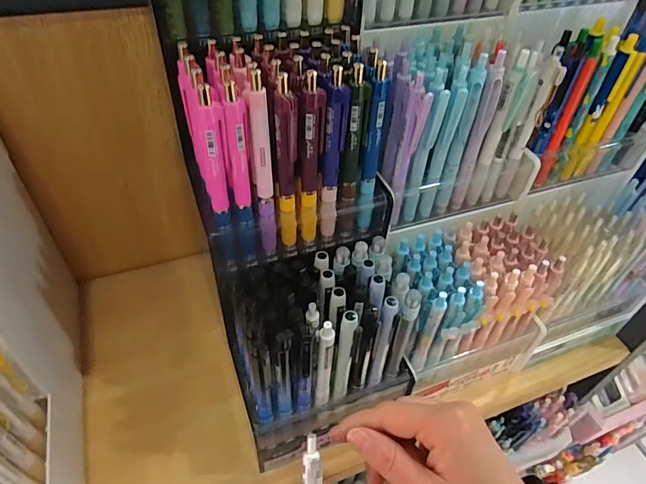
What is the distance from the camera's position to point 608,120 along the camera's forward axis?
394 mm

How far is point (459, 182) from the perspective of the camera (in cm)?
37.5

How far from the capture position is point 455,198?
0.39 metres

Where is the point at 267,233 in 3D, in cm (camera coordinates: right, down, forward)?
(-4.1, -0.6, 33.3)

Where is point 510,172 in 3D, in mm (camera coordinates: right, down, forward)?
(164, -61, 392)

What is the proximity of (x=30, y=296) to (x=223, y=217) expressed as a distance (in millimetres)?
184

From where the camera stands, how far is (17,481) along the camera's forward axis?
29.1 cm

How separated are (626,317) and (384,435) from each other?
0.37 meters

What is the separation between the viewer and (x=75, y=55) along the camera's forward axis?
366 millimetres

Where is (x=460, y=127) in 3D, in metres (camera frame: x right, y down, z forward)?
(0.099, -0.083, 0.324)

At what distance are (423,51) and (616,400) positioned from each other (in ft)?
1.97

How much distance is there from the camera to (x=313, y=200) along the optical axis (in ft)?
1.08

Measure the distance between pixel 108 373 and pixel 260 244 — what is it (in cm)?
24.2

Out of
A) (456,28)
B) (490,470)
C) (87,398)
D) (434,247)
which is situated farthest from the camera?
(87,398)

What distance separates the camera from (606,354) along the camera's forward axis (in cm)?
49.3

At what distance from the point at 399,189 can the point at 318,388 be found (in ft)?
0.55

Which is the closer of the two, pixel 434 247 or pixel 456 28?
pixel 456 28

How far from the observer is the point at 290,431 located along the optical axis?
38.0 cm

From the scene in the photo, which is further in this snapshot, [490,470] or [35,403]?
[35,403]

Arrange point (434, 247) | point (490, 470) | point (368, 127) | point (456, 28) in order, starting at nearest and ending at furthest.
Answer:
point (490, 470) → point (368, 127) → point (456, 28) → point (434, 247)

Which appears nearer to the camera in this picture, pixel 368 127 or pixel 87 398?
pixel 368 127

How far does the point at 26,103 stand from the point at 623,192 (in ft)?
1.83

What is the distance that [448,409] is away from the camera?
0.26 metres
